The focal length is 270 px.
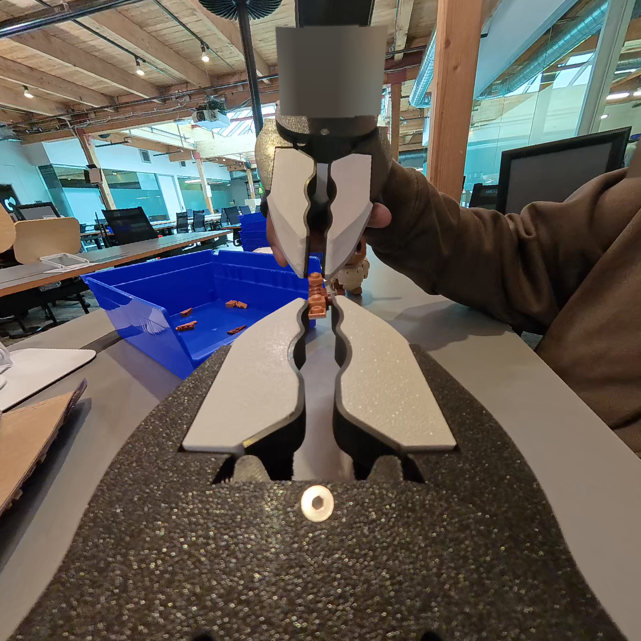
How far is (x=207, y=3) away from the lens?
1257 millimetres

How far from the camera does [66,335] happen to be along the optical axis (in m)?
0.46

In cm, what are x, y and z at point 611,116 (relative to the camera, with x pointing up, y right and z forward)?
(252.8, 359.7, 332.5)

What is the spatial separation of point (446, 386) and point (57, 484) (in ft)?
0.92

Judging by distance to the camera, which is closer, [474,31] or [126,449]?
[126,449]

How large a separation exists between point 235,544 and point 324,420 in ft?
0.65

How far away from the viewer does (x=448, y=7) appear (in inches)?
49.67

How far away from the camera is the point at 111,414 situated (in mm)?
266

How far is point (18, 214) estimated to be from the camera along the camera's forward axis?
1914 mm

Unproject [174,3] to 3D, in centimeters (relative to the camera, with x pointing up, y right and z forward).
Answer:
(397.2, -183.4, 337.0)

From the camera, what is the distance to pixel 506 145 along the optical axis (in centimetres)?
360.6

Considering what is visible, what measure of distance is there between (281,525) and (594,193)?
0.43 m

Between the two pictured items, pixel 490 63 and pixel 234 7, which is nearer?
pixel 234 7

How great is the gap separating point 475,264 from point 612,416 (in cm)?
19.3

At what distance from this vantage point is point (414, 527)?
46 millimetres

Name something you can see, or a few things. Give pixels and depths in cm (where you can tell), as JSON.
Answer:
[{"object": "grey table", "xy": [451, 347], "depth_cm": 32.7}, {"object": "brown lego strip", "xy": [317, 307], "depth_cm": 12.5}, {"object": "blue bin", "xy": [139, 311]}]

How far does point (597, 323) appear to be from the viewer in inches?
10.80

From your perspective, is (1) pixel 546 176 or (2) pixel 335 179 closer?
(2) pixel 335 179
